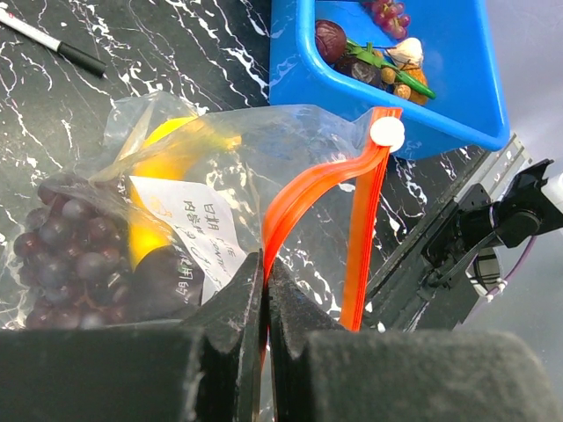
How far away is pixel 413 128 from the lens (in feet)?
1.45

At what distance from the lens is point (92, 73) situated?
361 millimetres

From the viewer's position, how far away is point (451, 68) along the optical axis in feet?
1.80

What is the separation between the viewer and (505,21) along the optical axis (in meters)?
0.64

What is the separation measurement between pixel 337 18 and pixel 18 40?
0.41 metres

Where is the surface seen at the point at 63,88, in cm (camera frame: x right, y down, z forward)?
(-20.1, -11.4, 34.4)

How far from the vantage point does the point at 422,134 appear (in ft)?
1.48

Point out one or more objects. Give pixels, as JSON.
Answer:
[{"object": "white slider", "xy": [387, 131]}, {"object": "yellow banana", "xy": [167, 154]}, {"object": "white label", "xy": [190, 225]}, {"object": "zipper", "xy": [318, 185]}]

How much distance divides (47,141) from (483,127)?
1.628 feet

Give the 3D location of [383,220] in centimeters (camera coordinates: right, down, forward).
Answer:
(13.5, 1.2, 50.5)

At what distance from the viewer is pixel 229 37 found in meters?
0.46

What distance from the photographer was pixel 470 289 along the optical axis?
0.55m

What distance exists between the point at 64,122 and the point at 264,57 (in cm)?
25.1

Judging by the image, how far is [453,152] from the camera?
0.63 m

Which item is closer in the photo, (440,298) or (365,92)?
(365,92)

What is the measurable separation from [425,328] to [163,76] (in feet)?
1.43

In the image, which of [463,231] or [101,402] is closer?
[101,402]

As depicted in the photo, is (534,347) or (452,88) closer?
(452,88)
